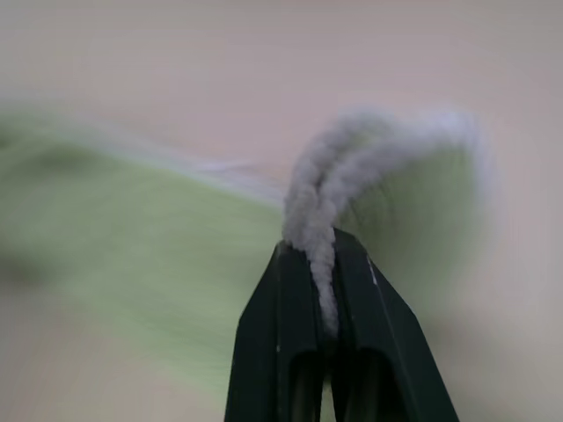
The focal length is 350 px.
* **depth of pixel (261, 307):** 6 cm.
* **camera depth of pixel (290, 285):** 7 cm.
* **pixel (344, 331) z distance from camera:** 6 cm.
